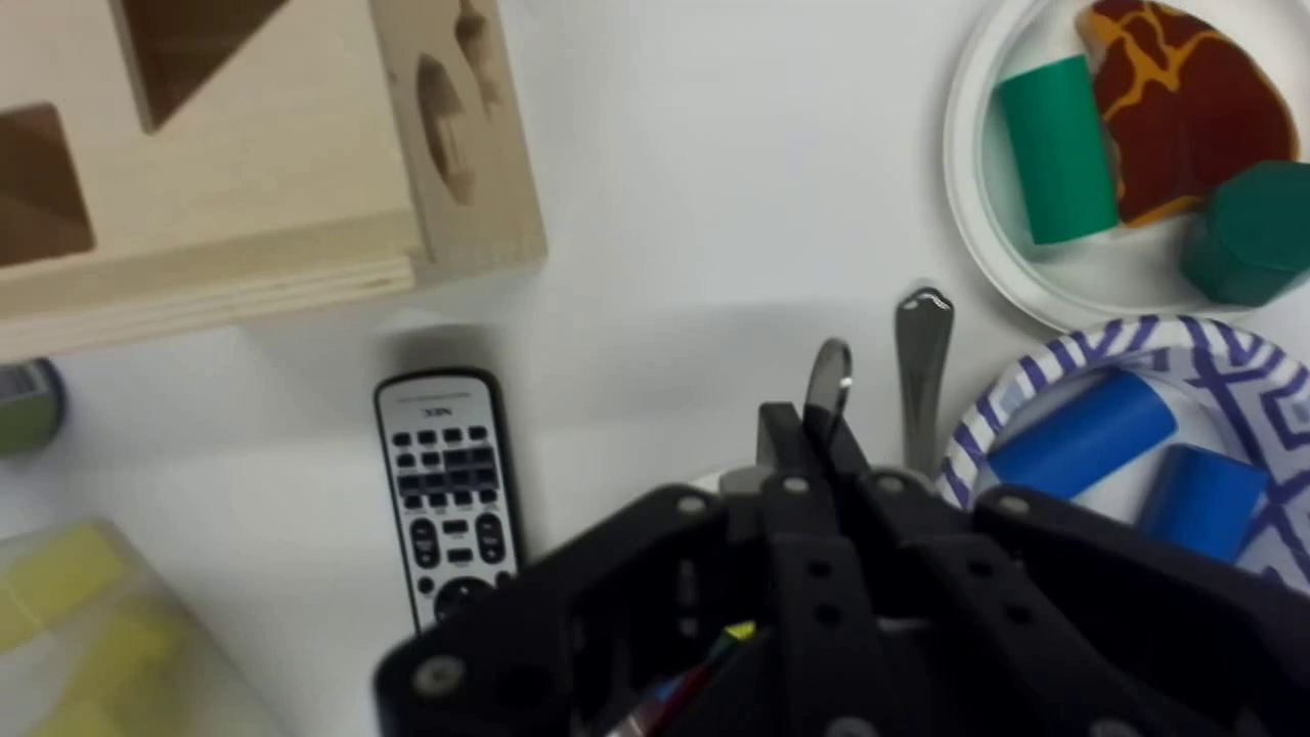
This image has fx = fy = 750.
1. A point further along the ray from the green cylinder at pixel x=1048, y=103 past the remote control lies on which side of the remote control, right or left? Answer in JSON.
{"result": "left"}
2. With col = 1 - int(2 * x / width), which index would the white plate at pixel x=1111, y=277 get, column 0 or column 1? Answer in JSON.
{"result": "column 0"}
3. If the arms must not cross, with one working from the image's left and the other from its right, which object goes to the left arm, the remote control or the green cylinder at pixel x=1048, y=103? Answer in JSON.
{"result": "the remote control"}
